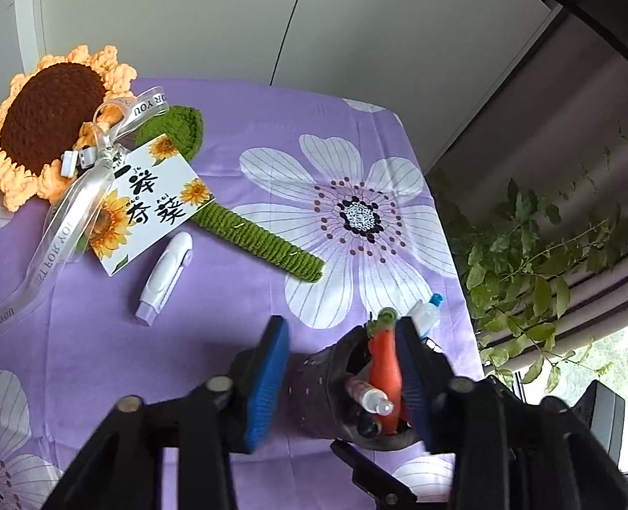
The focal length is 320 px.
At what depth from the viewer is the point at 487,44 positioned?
1.663 ft

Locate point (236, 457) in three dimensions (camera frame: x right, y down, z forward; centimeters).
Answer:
(-6.0, 14.7, 19.0)

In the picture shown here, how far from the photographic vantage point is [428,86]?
2.075ft

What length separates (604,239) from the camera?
42.4 centimetres

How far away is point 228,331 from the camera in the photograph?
0.769 ft

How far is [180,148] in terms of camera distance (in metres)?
0.285

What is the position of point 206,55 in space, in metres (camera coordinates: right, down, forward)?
(-0.219, -0.383, 0.497)

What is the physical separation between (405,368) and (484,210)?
2.656 feet

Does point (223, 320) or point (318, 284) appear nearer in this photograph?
point (223, 320)

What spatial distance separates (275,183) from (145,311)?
17.6cm

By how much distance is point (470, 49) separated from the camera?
1.725 feet

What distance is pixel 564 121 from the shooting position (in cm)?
49.5

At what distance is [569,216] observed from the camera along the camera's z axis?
479 mm

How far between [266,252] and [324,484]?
0.632ft

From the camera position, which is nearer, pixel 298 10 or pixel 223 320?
pixel 223 320

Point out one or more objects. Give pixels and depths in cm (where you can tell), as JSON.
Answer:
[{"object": "white pen-like stick", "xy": [164, 277], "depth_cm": 21.5}, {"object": "yarn sunflower", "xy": [51, 126]}]

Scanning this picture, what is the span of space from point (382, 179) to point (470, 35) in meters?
0.473

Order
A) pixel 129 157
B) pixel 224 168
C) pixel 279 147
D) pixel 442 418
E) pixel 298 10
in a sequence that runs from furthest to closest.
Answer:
1. pixel 298 10
2. pixel 279 147
3. pixel 224 168
4. pixel 129 157
5. pixel 442 418
